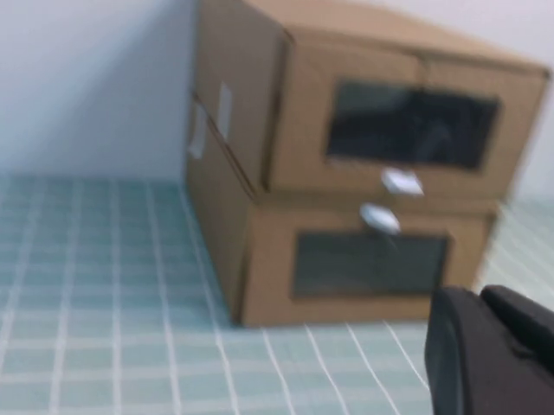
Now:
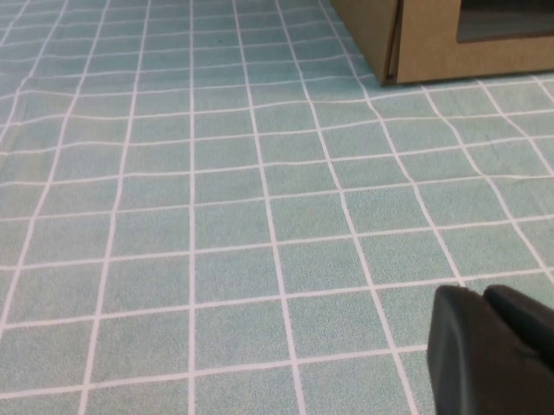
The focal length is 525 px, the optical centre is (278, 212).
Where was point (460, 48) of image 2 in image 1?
[293, 306]
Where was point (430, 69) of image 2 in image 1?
[270, 319]
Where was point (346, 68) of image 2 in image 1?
[205, 304]
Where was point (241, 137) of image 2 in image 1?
[102, 375]
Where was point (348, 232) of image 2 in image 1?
out of view
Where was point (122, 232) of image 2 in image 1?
out of view
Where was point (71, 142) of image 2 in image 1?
out of view
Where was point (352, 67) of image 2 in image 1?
[210, 303]
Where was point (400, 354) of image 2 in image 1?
out of view
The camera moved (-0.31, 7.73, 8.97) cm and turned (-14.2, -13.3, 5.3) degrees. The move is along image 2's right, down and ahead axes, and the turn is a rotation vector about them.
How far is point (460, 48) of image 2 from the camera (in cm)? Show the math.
Same point in image 1: (293, 306)
Lens distortion: small
With the camera's turn undone = (293, 306) rotated by (14.2, 13.3, -5.3) degrees = (420, 168)
Parallax in y = 168 - 48 = 120 px
Pixels from centre = 168 - 212 = -44 px
Depth = (focal length · move down - pixels from centre · move ahead) / parallax = (525 · 7.73 - (-44) · 8.97) / 120 = (4058.25 - (-394.68)) / 120 = 4452.93 / 120 = 37.1 cm
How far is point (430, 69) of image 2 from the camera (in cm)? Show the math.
Same point in image 1: (270, 319)
Lens distortion: small
With the camera's turn undone = (270, 319) rotated by (14.2, 13.3, -5.3) degrees = (397, 183)
Parallax in y = 183 - 69 = 114 px
Pixels from centre = 183 - 212 = -29 px
Depth = (focal length · move down - pixels from centre · move ahead) / parallax = (525 · 7.73 - (-29) · 8.97) / 114 = (4058.25 - (-260.13)) / 114 = 4318.38 / 114 = 37.9 cm
